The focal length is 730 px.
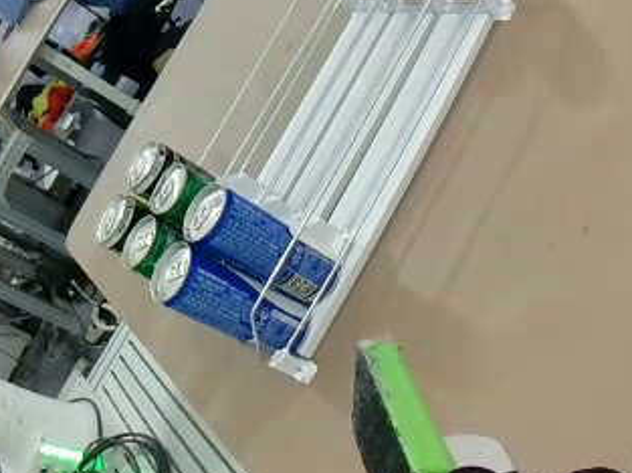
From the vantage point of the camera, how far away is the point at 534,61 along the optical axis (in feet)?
1.912

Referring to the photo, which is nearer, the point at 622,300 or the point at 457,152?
the point at 622,300

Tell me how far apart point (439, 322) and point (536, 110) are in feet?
0.598

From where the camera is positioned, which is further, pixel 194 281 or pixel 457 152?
pixel 457 152

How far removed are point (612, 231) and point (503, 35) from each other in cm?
23.9

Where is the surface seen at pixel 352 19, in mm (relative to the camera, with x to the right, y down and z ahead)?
(45, -246, 814)

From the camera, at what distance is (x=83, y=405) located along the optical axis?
113.2 centimetres

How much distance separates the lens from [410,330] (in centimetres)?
56.0

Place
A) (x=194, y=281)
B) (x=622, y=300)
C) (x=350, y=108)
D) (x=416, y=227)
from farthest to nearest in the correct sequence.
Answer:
1. (x=350, y=108)
2. (x=416, y=227)
3. (x=194, y=281)
4. (x=622, y=300)

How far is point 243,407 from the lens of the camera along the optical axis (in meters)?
0.660

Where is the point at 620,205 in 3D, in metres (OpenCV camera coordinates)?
(0.208, -0.018, 0.469)

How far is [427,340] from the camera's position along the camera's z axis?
543 millimetres

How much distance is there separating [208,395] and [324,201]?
219 mm

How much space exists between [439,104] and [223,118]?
39.8 centimetres

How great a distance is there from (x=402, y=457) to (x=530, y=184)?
0.452 meters

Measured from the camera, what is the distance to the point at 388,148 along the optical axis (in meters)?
0.663

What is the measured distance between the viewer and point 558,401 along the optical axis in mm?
441

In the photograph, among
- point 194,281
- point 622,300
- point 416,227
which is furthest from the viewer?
point 416,227

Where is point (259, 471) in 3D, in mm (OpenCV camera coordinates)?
(-44, 201, 604)

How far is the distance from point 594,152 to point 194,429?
0.648m

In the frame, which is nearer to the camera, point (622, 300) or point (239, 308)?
point (622, 300)

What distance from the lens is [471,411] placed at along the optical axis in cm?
48.6

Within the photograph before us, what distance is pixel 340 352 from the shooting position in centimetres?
60.4
